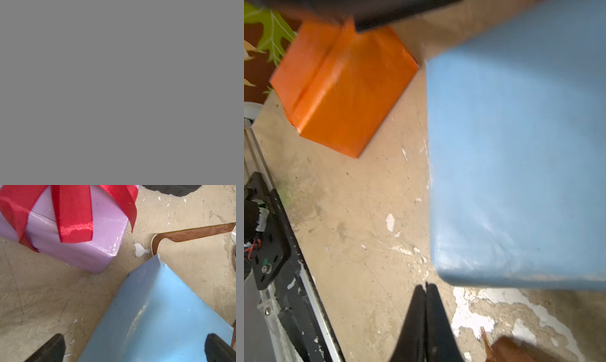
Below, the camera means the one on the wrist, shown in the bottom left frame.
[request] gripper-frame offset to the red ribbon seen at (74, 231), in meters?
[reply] left: 0.041; up: 0.061; forward: 0.030
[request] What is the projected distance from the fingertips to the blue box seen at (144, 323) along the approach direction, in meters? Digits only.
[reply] 0.024
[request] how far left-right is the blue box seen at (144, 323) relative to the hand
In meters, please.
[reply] right: 0.006
